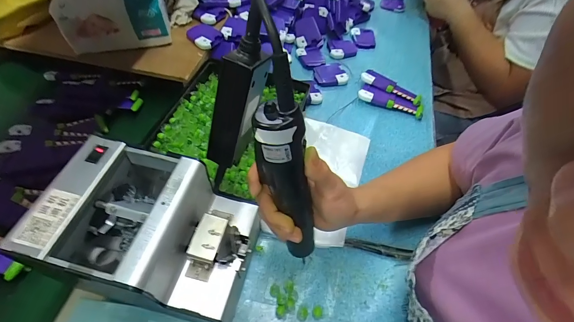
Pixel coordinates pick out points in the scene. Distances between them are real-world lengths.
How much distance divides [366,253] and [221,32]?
1.524ft

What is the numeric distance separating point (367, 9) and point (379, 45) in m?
0.164

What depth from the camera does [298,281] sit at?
1.224ft

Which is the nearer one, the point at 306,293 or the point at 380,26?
the point at 306,293

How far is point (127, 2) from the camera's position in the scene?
0.472 m

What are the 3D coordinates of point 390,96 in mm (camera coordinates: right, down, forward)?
(200, -125, 572)

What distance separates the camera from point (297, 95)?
499 mm

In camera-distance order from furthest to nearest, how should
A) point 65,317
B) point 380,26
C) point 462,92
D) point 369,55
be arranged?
point 462,92 → point 380,26 → point 369,55 → point 65,317

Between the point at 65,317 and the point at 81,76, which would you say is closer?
the point at 65,317

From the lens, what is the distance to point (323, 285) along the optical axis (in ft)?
1.212

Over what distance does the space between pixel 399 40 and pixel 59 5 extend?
0.691m

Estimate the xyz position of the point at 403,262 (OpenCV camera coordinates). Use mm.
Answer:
(154, 134, 391)

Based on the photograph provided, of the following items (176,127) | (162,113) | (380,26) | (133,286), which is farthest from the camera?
(380,26)

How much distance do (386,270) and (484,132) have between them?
204 mm

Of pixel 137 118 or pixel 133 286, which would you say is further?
pixel 137 118

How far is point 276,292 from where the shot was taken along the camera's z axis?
14.19 inches

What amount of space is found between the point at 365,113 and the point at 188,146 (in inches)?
12.85

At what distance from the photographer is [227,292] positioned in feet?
0.946

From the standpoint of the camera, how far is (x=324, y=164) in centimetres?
24.6

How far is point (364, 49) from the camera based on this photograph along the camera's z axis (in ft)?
2.361

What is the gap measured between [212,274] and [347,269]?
175mm

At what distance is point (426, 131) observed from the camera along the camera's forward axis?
1.772 ft

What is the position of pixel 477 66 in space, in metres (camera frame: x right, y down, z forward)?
(0.479, -0.238, 0.747)
